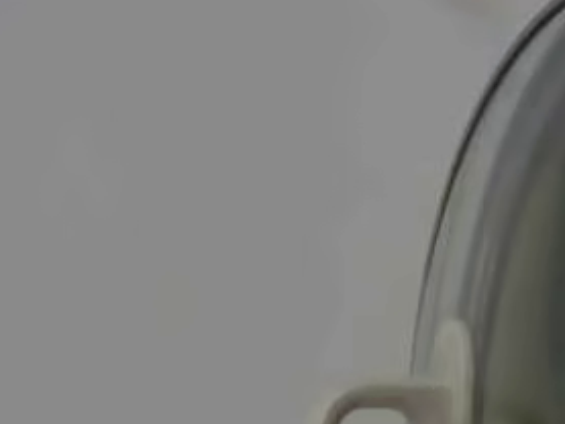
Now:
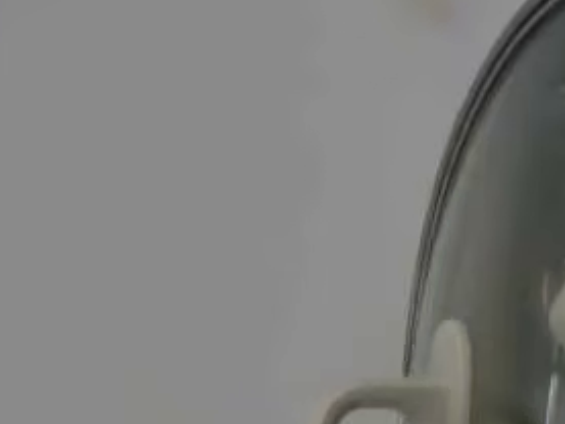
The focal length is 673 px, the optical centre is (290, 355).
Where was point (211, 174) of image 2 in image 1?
[243, 164]
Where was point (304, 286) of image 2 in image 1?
[336, 278]
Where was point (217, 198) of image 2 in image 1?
[249, 189]
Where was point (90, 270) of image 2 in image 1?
[122, 259]
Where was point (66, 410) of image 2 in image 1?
[95, 400]
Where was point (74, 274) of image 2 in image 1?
[105, 263]
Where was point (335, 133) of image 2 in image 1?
[369, 125]
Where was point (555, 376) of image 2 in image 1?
out of view
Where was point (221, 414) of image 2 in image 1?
[250, 406]
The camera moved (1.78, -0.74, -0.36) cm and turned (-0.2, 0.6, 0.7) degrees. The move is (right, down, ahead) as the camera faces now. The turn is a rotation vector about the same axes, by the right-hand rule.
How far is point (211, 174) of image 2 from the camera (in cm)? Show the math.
Match in image 1: (243, 164)
Lens distortion: small
Corrected for the turn = (243, 164) rotated by (0.2, -0.6, -0.7) degrees = (234, 162)
Shift in x = 234 - 211 = 23 px
Pixels from centre = 234 - 290 = -56 px
Depth = (focal length · move right - pixels from centre · move ahead) / shift = (673 · 1.78 - (-56) · (-0.36)) / 23 = (1197.94 - 20.16) / 23 = 1177.78 / 23 = 51.2 cm
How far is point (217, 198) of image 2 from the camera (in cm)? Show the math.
Match in image 1: (249, 189)
Lens distortion: small
Corrected for the turn = (249, 189) rotated by (0.2, -0.6, -0.7) degrees = (240, 187)
Shift in x = 240 - 217 = 23 px
Pixels from centre = 240 - 290 = -50 px
Depth = (focal length · move right - pixels from centre · move ahead) / shift = (673 · 1.78 - (-50) · (-0.36)) / 23 = (1197.94 - 18) / 23 = 1179.94 / 23 = 51.3 cm
